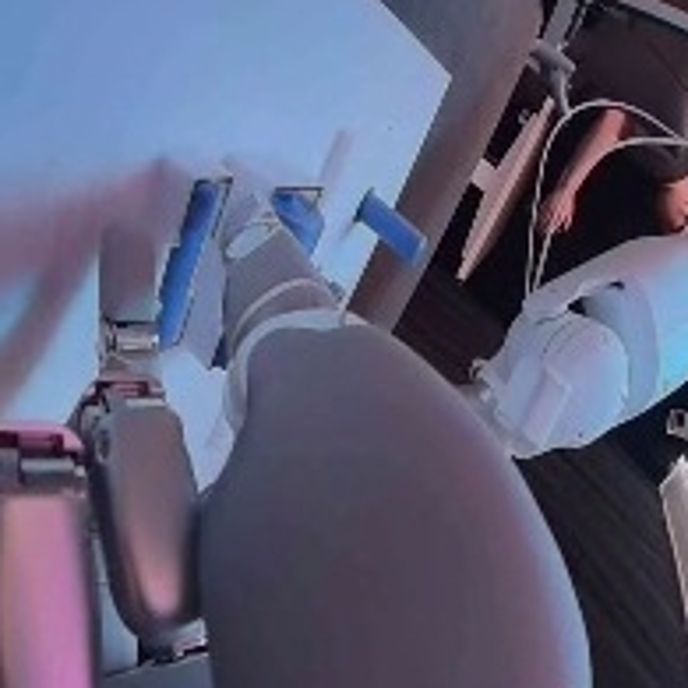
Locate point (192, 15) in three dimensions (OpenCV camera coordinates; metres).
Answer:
(-0.037, -0.072, 0.113)

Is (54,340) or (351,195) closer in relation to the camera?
(54,340)

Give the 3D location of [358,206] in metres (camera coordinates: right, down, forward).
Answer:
(0.010, -0.066, 0.286)

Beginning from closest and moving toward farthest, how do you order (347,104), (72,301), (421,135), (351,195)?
(72,301)
(347,104)
(351,195)
(421,135)

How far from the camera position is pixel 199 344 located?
0.175m

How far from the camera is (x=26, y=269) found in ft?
0.336

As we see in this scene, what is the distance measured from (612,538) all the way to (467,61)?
2086 mm

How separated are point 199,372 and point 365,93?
0.456ft

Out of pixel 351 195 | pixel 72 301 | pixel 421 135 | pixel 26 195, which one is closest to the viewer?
pixel 26 195

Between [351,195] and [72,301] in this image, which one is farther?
[351,195]

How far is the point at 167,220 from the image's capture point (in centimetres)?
14.5

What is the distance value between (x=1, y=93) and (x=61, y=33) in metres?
0.017

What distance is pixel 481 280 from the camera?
8.335ft

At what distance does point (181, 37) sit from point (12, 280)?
0.070m

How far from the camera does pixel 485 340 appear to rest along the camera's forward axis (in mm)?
2397

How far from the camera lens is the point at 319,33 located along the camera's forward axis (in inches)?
6.69

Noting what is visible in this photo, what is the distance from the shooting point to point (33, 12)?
0.073m

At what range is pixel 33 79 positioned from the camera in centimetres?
8.1

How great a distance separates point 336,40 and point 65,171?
125 mm

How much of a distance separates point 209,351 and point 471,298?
2.538m

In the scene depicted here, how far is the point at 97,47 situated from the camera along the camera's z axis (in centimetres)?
9.2

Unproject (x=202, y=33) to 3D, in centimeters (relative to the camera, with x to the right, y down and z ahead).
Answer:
(-3.6, -7.1, 11.9)

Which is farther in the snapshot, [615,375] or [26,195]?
[615,375]
